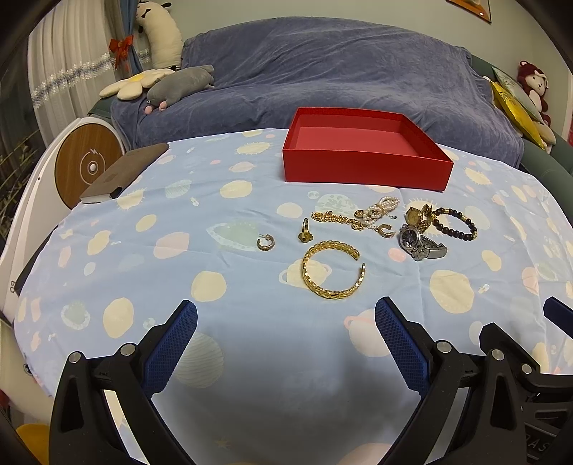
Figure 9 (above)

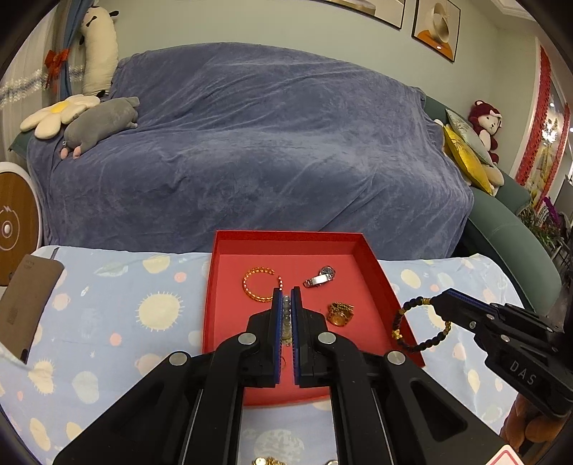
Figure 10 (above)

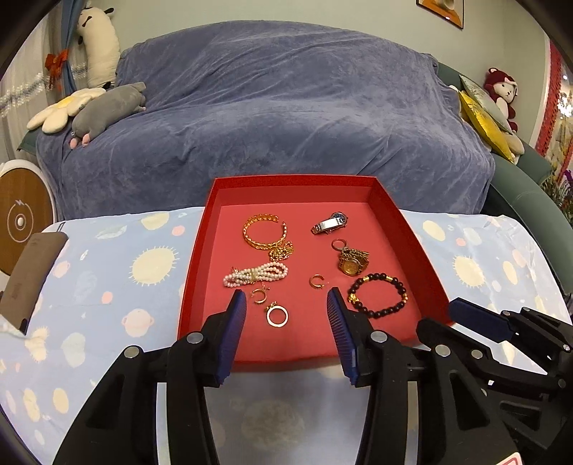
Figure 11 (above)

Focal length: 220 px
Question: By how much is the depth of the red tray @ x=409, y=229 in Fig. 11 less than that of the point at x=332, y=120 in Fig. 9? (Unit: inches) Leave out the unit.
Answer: 7.5

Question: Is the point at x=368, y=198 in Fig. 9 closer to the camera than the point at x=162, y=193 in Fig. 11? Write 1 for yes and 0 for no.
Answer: 1

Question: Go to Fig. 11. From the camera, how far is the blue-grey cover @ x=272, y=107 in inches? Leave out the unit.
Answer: 27.9

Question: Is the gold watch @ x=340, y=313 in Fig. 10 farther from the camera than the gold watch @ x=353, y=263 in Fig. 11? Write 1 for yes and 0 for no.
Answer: 1

